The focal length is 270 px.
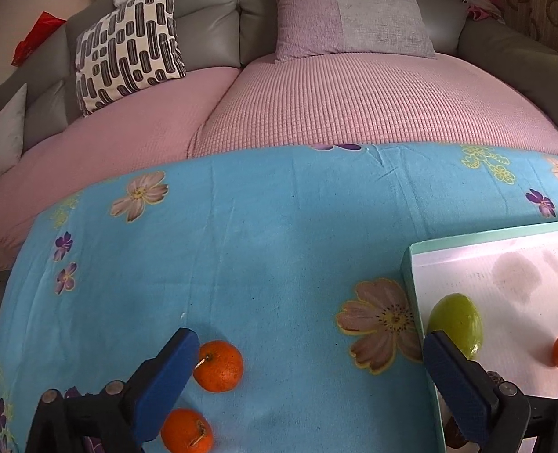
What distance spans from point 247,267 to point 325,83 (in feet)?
1.213

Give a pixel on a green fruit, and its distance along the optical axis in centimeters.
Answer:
(457, 323), 12.5 centimeters

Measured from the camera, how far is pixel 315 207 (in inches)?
9.78

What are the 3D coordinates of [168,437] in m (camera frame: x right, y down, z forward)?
(-0.073, 0.126, 0.118)

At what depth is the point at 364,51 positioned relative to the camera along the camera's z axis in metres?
0.527

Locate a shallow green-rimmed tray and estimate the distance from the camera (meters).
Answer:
(409,267), 0.168 meters

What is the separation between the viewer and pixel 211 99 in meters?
0.575

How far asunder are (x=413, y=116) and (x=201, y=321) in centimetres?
37.8

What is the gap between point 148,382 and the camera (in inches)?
2.71

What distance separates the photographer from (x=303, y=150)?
30.6cm

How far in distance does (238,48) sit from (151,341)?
0.854 m

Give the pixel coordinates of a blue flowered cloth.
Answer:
[282, 249]

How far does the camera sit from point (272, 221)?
0.246 m

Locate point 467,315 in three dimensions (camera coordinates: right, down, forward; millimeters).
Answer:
(112, 52, 126)

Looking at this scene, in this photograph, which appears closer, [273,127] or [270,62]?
[273,127]

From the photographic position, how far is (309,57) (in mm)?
545

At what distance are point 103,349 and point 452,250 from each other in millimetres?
311

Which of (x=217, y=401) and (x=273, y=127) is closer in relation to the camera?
(x=217, y=401)

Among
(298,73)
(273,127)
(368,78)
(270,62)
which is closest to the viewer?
(273,127)

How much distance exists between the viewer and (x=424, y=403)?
128mm
